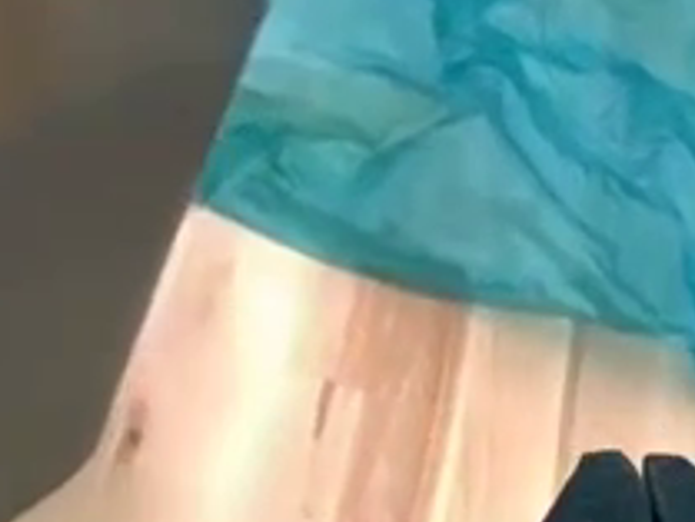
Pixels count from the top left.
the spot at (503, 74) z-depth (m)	0.539
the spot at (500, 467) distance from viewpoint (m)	0.457
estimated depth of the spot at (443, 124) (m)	0.500
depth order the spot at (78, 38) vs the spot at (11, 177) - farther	spot at (78, 38)
